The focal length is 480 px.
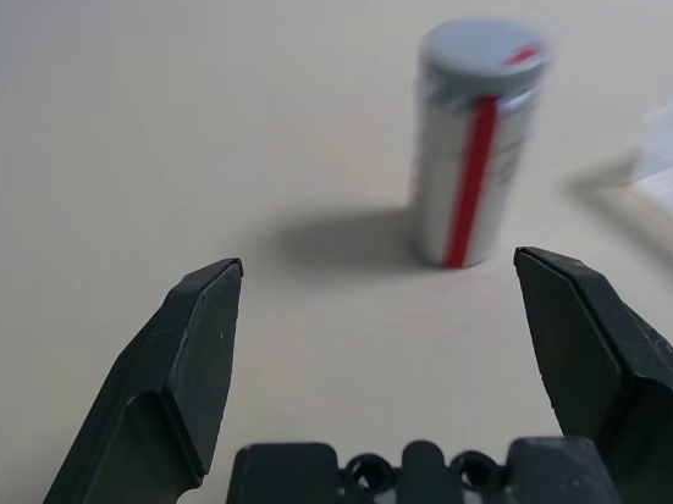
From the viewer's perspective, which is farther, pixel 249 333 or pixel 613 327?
pixel 249 333

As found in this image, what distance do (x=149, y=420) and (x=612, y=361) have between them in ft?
0.249

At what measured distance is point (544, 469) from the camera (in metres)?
0.058

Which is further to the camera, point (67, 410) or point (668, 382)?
point (67, 410)

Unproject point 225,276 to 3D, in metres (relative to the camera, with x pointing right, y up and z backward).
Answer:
(-0.026, -0.006, -0.113)

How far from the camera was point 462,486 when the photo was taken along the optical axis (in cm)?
5.8

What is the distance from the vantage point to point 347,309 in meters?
0.248

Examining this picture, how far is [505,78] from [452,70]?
0.019 m

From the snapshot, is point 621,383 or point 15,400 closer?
point 621,383

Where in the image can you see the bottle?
(478, 142)

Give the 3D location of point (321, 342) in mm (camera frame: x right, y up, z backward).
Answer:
(-7, -44, -235)

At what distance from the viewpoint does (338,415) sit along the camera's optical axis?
0.210m

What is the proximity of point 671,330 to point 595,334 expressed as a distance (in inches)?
7.56

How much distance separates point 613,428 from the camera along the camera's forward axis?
79mm

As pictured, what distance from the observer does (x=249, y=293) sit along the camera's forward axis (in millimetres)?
255

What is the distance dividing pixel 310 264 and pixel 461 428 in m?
0.116

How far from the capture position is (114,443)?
0.068m

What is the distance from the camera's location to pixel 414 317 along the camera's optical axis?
24.4 centimetres
